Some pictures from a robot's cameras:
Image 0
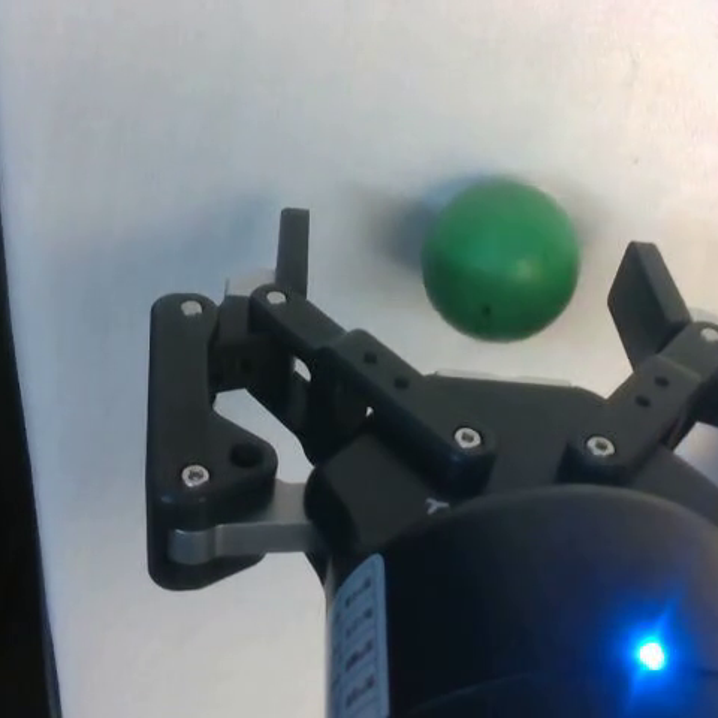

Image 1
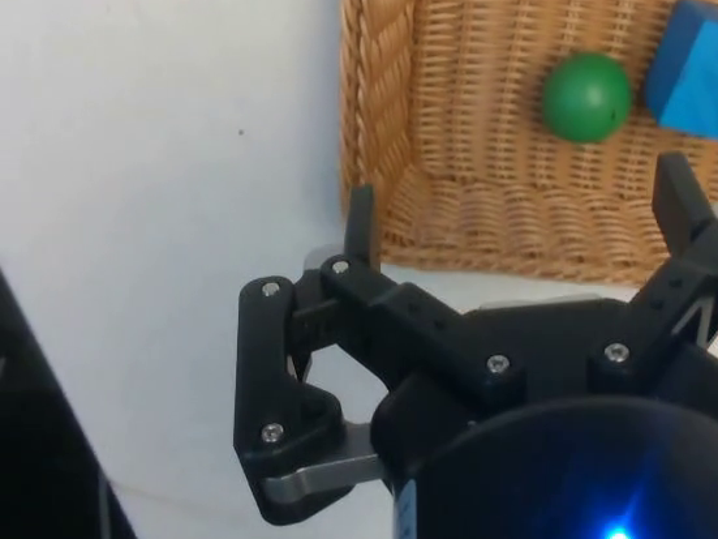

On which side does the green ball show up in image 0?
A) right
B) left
A
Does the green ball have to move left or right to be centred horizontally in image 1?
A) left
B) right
A
